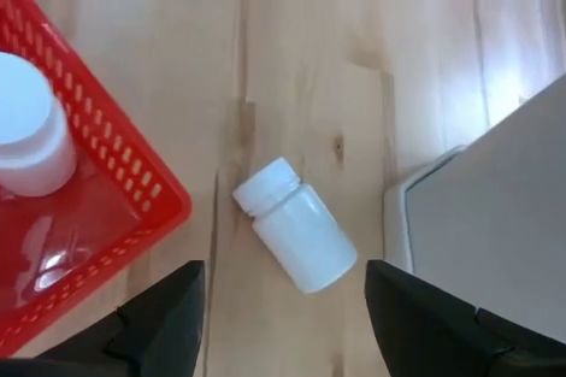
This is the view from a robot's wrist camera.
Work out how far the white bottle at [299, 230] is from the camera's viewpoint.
20.5cm.
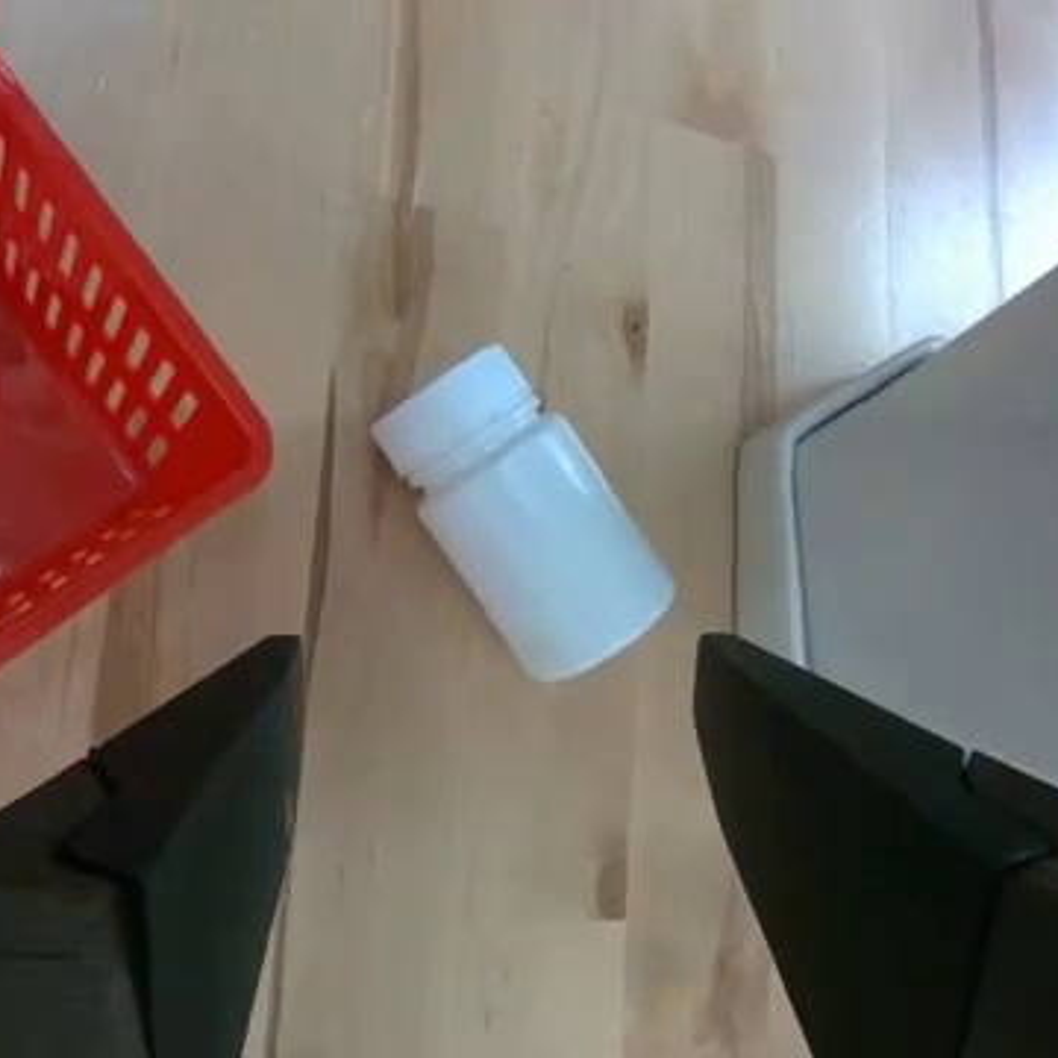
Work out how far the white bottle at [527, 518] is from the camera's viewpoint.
20.3cm.
